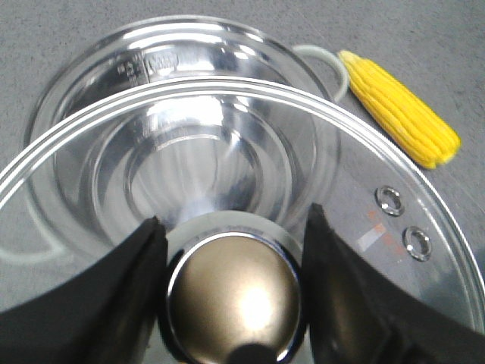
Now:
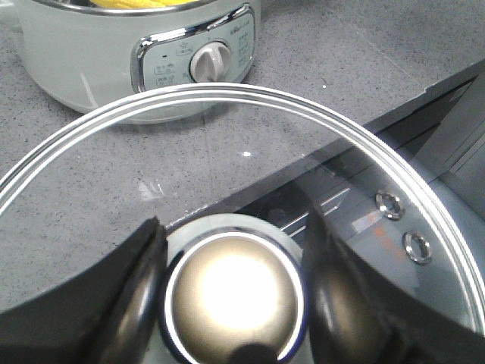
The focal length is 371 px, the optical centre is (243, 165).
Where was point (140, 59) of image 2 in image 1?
hidden
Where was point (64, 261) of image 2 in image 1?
out of view
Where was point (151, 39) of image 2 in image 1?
hidden
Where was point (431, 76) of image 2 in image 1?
out of view
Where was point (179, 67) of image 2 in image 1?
hidden
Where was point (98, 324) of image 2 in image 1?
on the gripper
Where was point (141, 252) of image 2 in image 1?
on the gripper
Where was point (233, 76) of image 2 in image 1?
hidden
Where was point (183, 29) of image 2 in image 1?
hidden
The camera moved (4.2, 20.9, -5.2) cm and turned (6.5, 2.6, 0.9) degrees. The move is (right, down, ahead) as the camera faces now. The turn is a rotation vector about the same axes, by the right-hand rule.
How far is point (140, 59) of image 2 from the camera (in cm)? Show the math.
Same point in image 1: hidden, so can't triangulate
Estimated depth ≈ 29.1 cm
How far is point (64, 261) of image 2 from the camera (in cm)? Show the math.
Same point in image 1: out of view, so can't triangulate
Estimated depth ≈ 31.4 cm
